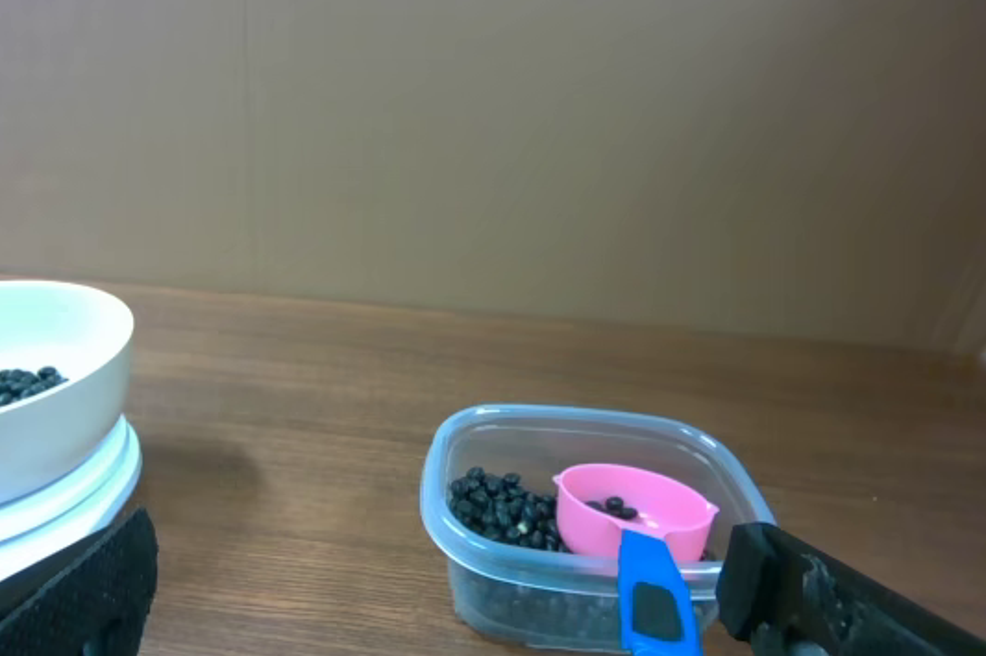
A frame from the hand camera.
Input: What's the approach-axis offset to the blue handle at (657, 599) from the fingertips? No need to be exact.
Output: 76 mm
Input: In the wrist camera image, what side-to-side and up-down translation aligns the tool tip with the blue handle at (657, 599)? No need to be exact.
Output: Right by 71 mm; down by 98 mm
